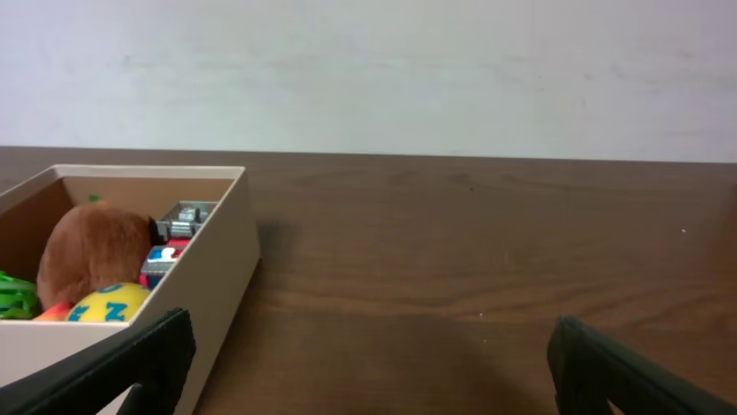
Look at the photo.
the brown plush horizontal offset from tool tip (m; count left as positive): +0.198
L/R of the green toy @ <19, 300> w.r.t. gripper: left
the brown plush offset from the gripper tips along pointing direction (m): 0.163
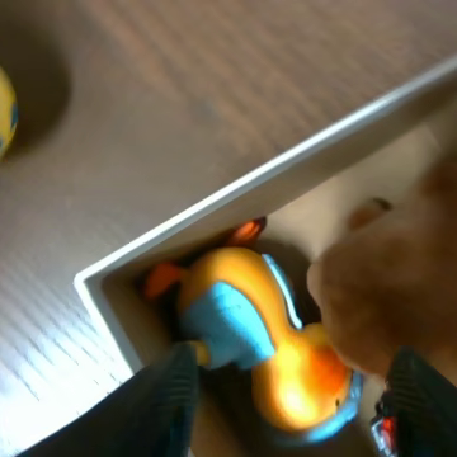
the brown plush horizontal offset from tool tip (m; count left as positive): -0.050
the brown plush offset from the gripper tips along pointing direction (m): 0.055
